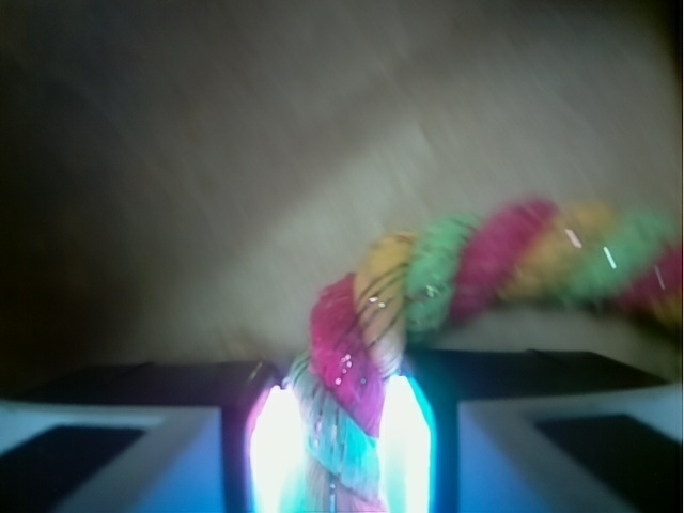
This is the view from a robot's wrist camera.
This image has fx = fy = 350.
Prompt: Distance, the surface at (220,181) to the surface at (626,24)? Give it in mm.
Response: Around 96 mm, point to point.

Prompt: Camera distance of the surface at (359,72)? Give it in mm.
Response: 73 mm, roughly.

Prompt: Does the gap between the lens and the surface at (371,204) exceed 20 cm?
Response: no

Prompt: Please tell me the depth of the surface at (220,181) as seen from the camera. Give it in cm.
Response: About 7.4 cm from the camera.

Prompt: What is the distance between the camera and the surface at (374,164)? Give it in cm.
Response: The depth is 7.0 cm.

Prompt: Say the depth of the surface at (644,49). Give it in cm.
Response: Looks like 6.6 cm.

